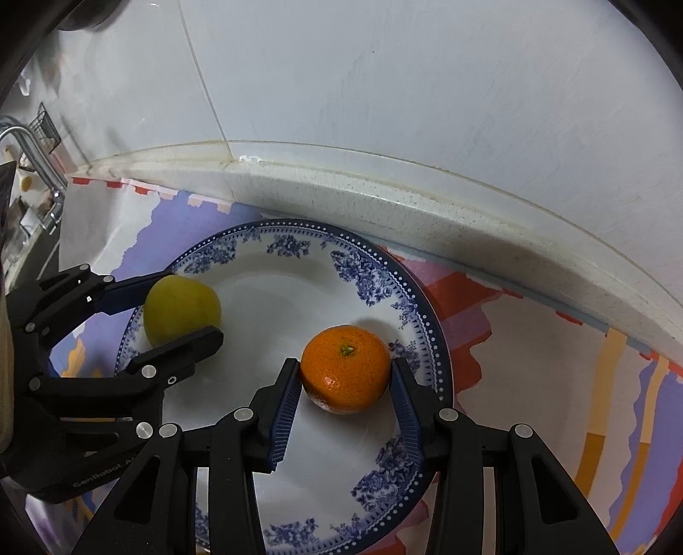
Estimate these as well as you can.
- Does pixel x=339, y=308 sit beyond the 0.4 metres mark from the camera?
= no
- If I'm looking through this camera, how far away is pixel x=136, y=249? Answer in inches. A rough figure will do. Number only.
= 8
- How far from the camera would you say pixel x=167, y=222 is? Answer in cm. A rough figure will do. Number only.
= 21
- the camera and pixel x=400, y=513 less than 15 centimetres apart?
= yes
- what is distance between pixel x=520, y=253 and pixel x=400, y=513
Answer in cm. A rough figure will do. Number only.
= 15
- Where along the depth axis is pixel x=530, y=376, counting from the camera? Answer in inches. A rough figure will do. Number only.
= 5
